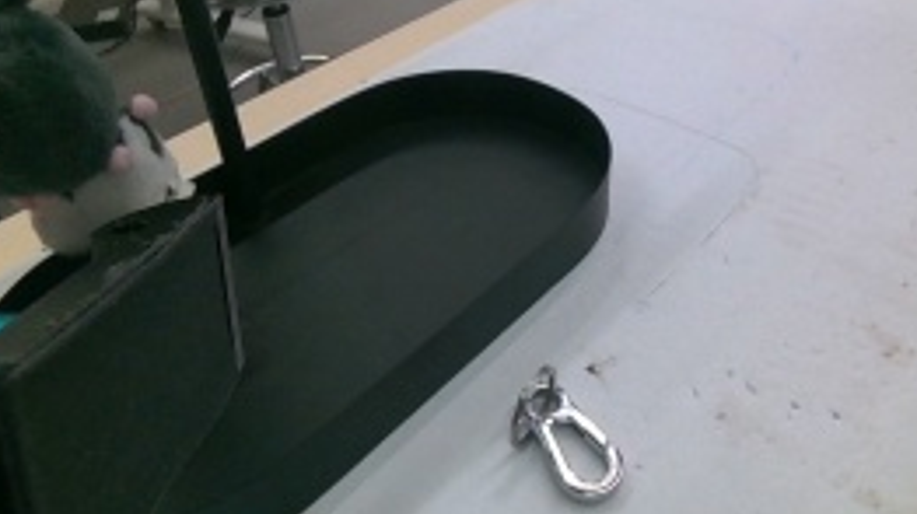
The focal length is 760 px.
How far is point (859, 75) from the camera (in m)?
0.458
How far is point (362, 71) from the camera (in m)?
0.521
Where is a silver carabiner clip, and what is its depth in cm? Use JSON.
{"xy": [544, 414], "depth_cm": 27.2}
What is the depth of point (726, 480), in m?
0.253
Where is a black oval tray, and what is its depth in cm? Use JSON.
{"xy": [425, 211], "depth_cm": 37.0}
